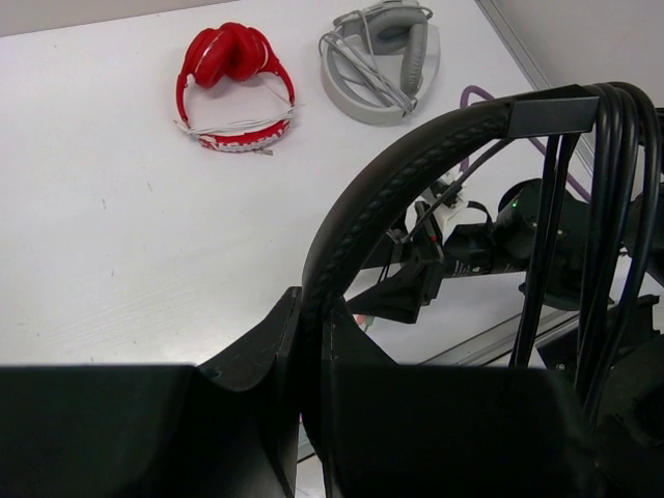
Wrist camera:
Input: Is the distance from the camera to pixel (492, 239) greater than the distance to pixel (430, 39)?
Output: no
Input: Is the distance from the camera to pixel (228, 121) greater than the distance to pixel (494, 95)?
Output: no
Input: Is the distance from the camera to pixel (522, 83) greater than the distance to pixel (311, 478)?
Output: yes
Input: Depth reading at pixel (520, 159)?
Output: 72.6 cm
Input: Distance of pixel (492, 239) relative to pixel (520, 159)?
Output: 39.3 cm
